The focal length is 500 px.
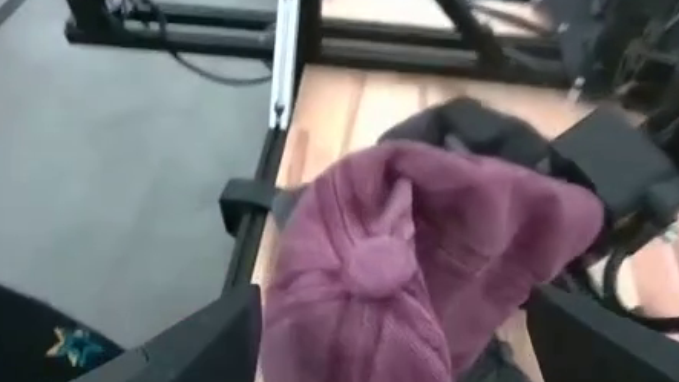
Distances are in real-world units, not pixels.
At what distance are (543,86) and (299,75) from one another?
0.917ft

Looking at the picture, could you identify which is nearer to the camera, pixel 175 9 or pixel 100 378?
pixel 100 378

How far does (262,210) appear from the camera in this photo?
1.463 ft

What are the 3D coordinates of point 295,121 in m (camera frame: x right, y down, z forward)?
(-0.046, -0.071, 0.525)

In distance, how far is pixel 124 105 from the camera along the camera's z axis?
69.19 inches

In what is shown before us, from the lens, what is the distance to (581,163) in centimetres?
23.1

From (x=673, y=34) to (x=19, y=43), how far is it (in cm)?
226.3

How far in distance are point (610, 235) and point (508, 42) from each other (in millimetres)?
398

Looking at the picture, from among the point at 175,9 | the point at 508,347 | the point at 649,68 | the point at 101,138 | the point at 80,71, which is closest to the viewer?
the point at 649,68

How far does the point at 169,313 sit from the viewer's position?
1.250 m

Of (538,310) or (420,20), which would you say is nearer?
(538,310)

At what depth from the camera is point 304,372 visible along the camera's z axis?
0.379 ft

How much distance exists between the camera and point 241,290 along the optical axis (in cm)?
10.1

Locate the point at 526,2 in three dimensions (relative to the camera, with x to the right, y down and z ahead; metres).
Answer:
(0.255, -0.257, 0.686)

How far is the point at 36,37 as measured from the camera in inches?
79.02

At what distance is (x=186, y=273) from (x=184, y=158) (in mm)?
431

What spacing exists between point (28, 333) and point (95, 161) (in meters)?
1.040

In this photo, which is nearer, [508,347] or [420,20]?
[508,347]

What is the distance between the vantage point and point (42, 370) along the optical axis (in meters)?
0.620

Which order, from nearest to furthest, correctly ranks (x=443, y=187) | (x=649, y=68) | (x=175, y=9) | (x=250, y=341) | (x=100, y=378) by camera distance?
(x=100, y=378) → (x=250, y=341) → (x=443, y=187) → (x=649, y=68) → (x=175, y=9)

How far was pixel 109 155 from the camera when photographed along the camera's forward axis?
1.597 m

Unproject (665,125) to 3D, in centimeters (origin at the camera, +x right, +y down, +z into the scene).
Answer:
(17.0, -3.4, 25.6)

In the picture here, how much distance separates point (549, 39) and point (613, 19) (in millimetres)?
88
